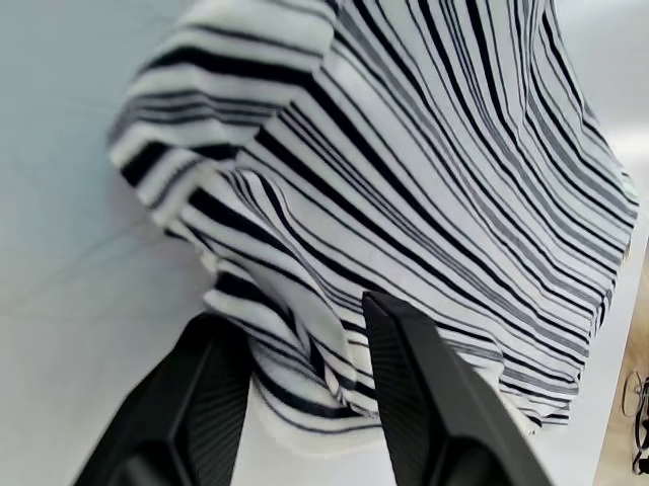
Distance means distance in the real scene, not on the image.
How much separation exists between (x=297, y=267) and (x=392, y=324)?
2.7cm

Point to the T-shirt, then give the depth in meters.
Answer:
[405, 182], 0.123 meters

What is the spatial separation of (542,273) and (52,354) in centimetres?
24.5

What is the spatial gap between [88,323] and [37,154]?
0.138 ft

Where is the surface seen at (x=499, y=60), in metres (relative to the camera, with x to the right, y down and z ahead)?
(0.085, -0.098, 0.147)

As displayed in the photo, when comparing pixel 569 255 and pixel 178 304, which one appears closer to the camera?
pixel 178 304

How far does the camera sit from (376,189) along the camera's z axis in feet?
0.377

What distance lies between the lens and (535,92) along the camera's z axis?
0.170m

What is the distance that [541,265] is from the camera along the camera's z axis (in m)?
0.199

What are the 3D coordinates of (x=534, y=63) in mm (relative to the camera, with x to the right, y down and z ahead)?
(114, -108, 163)

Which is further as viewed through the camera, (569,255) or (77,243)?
(569,255)

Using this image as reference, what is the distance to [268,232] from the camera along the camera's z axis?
76 mm

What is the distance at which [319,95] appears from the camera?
0.091m

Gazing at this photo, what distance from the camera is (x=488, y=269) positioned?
169 millimetres

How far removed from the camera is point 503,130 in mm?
159

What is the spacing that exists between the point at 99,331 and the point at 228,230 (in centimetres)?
4.5

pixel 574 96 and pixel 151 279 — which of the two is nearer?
pixel 151 279

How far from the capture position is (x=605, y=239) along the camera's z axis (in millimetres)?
234
